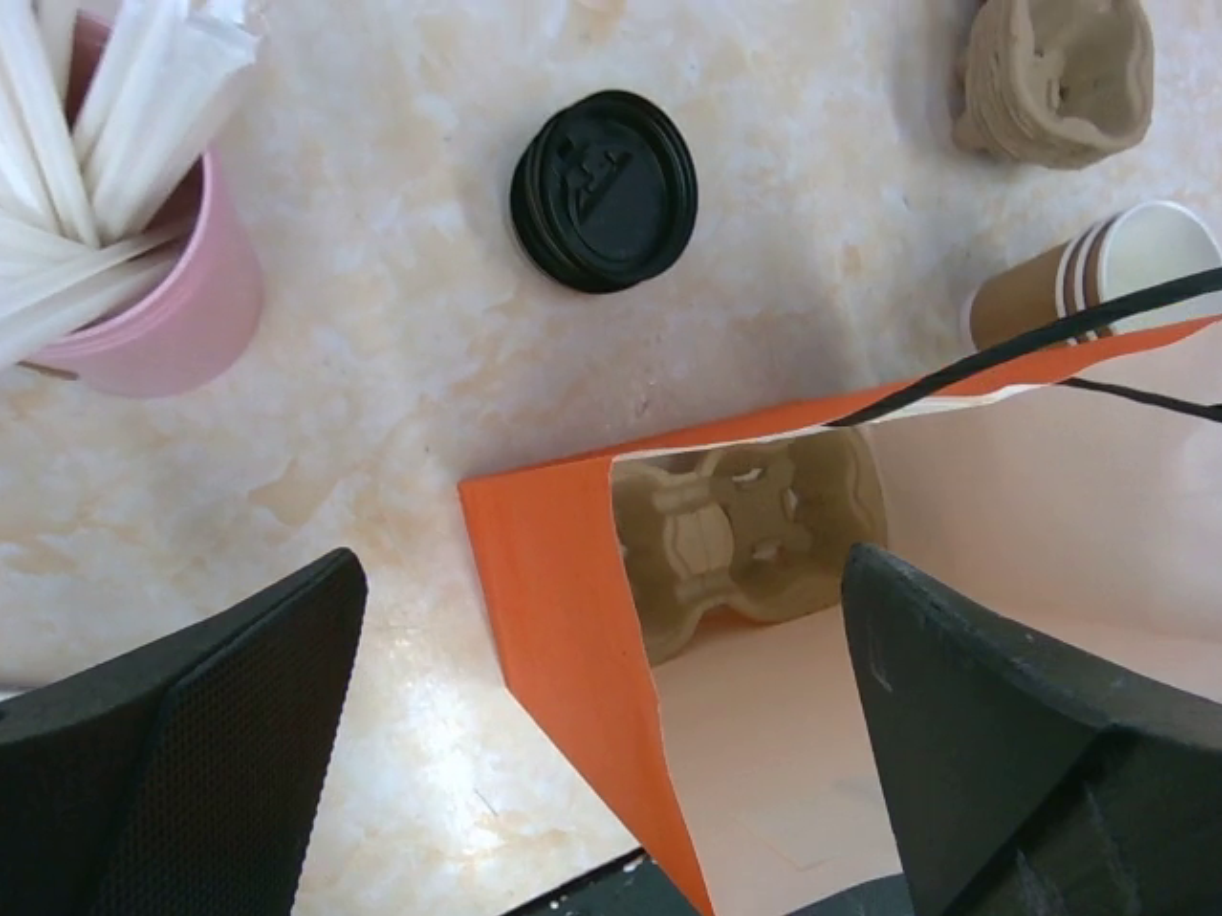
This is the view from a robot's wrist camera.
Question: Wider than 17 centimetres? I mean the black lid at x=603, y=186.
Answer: no

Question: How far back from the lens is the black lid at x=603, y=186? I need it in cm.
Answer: 41.6 centimetres

